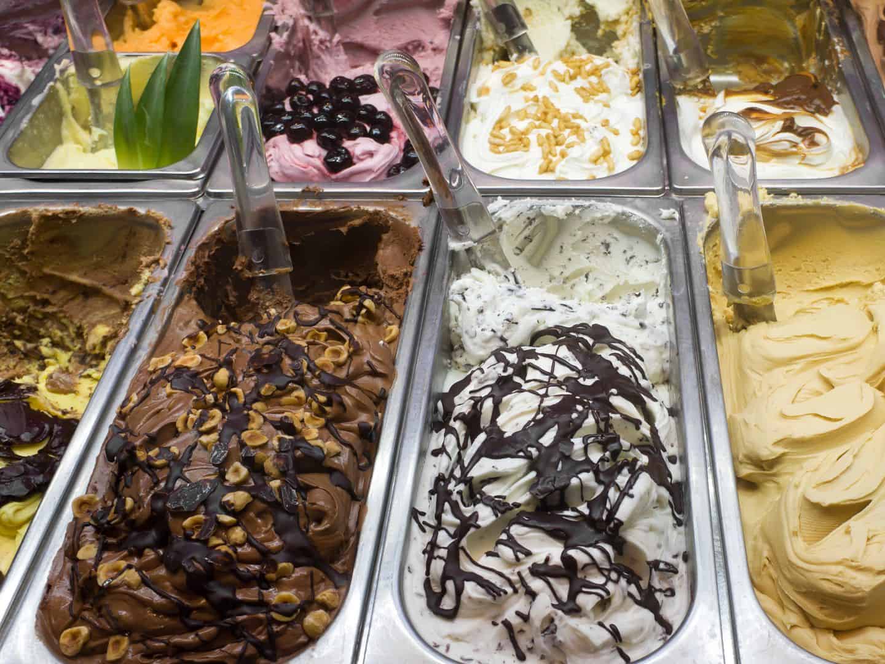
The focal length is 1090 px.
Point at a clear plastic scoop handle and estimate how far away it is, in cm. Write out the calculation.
Pixel: (249, 174)
Edge pixels: (225, 63), (287, 287)
Apparent size = √((287 - 225)² + (287 - 63)²) = 232 px
True size ≈ 14.4 cm
Distance = focal length × true size / apparent size = 1090 × 14.4 / 232 = 67.7 cm
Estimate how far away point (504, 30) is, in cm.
99.1
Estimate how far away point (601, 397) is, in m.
0.618
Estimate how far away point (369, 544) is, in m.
0.578
